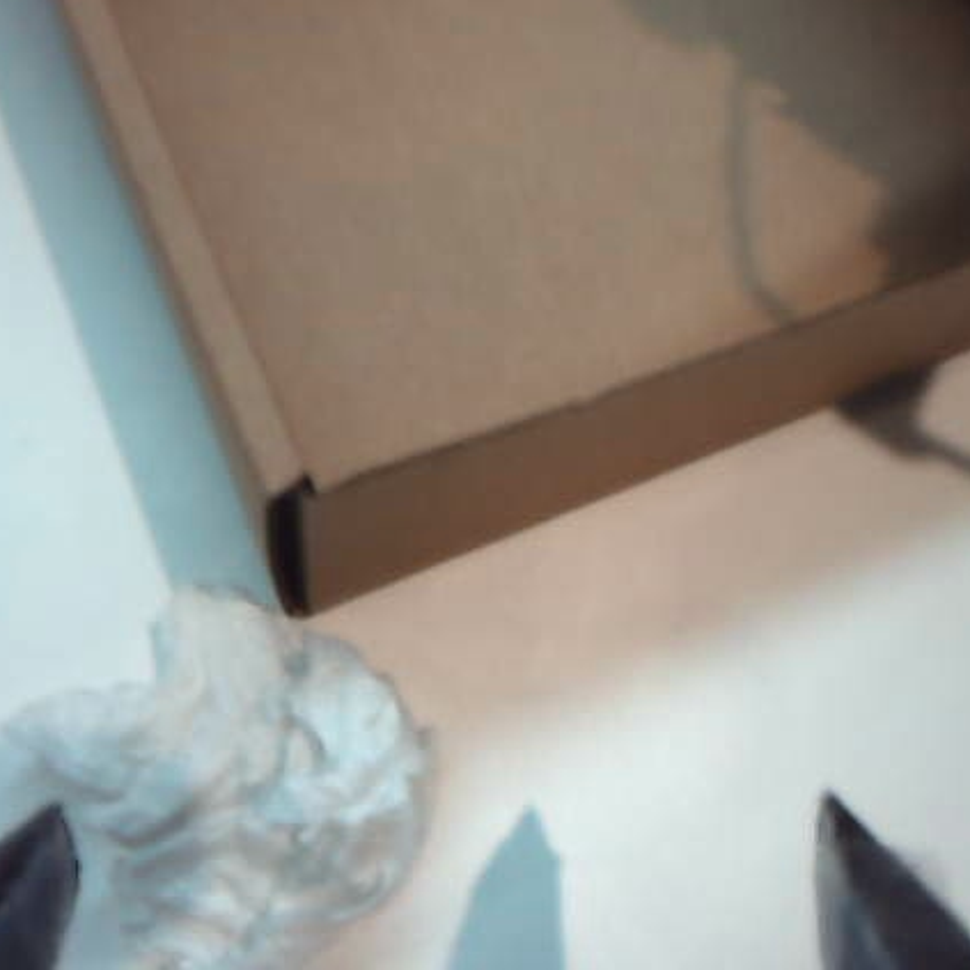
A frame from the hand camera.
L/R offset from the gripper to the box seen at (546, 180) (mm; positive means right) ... 9
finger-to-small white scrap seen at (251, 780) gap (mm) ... 54
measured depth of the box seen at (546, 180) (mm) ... 210
